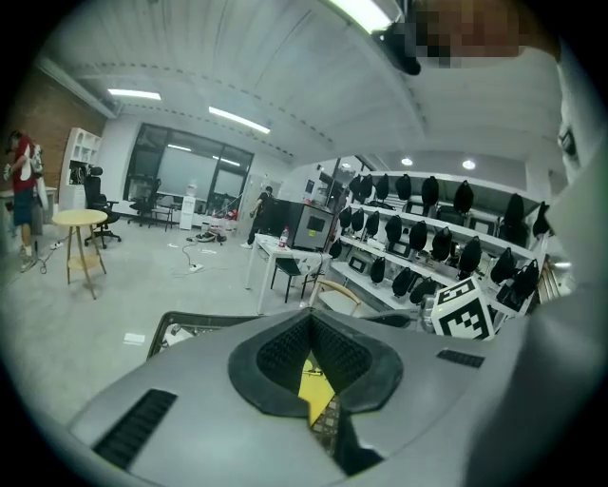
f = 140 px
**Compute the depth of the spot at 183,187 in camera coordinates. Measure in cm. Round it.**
It's roughly 305 cm from the lens.

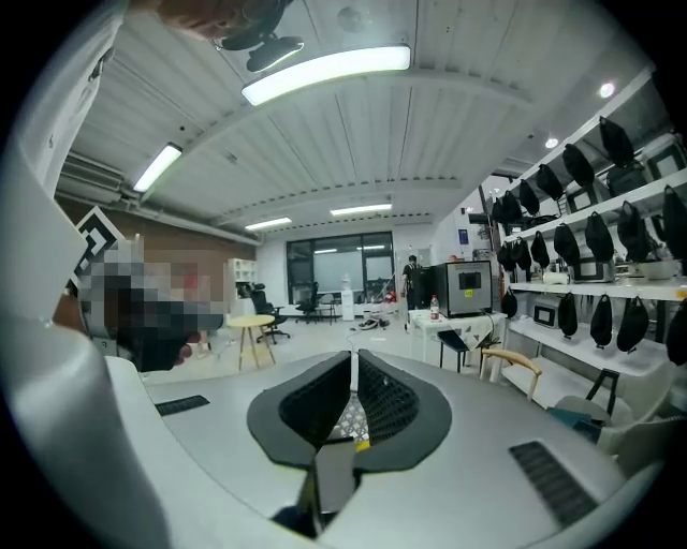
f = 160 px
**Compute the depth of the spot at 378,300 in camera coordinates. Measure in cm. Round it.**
It's roughly 459 cm from the lens.

